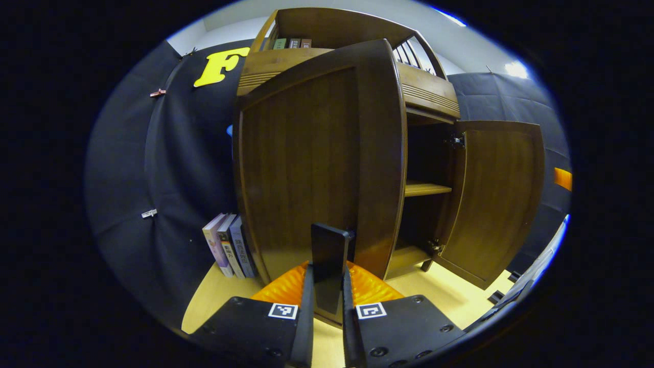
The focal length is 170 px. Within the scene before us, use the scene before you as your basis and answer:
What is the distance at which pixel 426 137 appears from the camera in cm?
46.6

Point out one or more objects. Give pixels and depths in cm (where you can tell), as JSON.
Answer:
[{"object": "light wooden floor", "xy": [214, 301]}, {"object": "inner shelf", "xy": [427, 189], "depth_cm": 37.6}]

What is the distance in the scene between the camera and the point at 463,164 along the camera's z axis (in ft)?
1.043

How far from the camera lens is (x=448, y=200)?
0.391m

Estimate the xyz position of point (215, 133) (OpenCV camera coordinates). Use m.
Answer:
(-0.510, -0.282, 0.598)

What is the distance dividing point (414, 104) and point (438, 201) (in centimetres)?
34.7

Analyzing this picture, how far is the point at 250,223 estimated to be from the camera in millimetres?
308

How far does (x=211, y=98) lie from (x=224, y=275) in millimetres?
903

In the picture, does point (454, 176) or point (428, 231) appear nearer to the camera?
point (454, 176)

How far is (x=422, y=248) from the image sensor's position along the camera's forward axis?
1.676 ft

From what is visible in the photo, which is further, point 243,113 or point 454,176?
point 454,176

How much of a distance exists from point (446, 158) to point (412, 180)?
0.154 m

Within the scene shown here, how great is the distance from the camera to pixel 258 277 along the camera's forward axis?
1.656ft

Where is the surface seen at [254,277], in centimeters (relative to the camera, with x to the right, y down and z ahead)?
(-27.6, 40.1, 50.2)

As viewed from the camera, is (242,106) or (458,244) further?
(458,244)

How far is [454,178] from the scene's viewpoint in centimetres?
35.8

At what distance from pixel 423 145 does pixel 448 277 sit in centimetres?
59.8

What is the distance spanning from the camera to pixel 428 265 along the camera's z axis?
0.469 m
